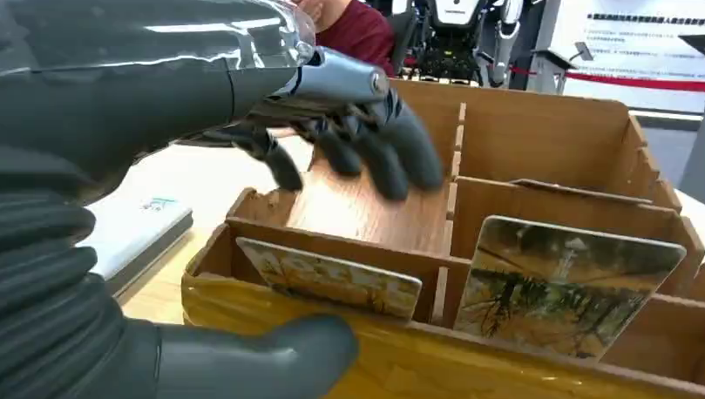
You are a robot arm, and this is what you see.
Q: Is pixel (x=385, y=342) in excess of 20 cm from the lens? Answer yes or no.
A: No
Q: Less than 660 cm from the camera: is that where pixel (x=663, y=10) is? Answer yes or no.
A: Yes
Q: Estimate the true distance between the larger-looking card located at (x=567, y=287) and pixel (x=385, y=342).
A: Just about 6.2 cm.
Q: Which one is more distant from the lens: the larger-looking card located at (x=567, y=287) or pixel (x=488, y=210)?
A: My answer is pixel (x=488, y=210).
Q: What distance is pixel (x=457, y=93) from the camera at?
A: The camera is 23.5 cm from pixel (x=457, y=93).
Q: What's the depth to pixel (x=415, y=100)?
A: It's roughly 24.5 cm from the lens.
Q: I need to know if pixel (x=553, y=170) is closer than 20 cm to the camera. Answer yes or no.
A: No
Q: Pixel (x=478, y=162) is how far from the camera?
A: The depth is 24.8 cm.
